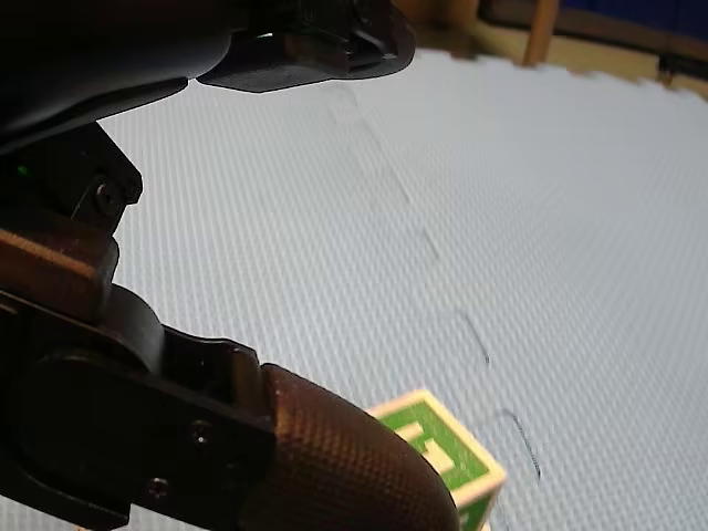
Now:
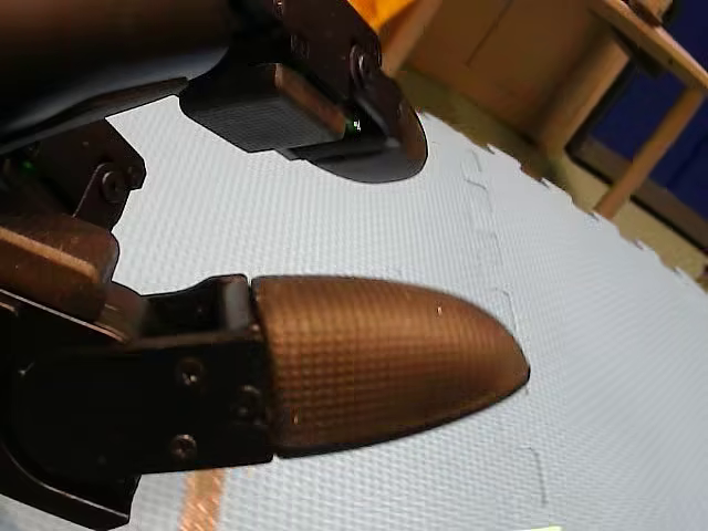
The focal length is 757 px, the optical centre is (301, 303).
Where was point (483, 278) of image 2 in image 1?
[359, 166]
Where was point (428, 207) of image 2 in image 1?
[282, 125]
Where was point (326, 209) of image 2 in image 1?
[171, 175]
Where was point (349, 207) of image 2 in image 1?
[194, 162]
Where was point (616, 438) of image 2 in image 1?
[562, 261]
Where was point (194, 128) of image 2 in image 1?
hidden
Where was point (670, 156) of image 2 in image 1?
out of view
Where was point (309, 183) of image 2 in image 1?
[148, 159]
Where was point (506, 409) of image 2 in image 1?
[415, 283]
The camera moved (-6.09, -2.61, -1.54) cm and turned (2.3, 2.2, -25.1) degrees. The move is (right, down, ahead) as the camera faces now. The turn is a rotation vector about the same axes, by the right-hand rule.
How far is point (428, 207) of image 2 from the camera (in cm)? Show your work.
Match in image 1: (282, 125)
Lens distortion: small
Without the rotation = (282, 125) rotated by (-2.3, -2.2, 25.1) degrees = (324, 158)
Shift in x = 324 - 428 = -104 px
Pixels from centre = 324 - 301 = 23 px
Depth = (focal length * move right - pixels from centre * move ahead) / shift = (757 * (-6.09) - 23 * (-1.54)) / (-104) = (-4610.13 - (-35.42)) / (-104) = -4574.71 / (-104) = 44.0 cm
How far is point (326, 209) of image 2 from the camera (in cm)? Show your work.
Match in image 1: (171, 175)
Lens distortion: small
Without the rotation = (171, 175) rotated by (-2.3, -2.2, 25.1) degrees = (203, 155)
Shift in x = 203 - 326 = -123 px
Pixels from centre = 203 - 301 = -98 px
Depth = (focal length * move right - pixels from centre * move ahead) / shift = (757 * (-6.09) - (-98) * (-1.54)) / (-123) = (-4610.13 - 150.92) / (-123) = -4761.05 / (-123) = 38.7 cm
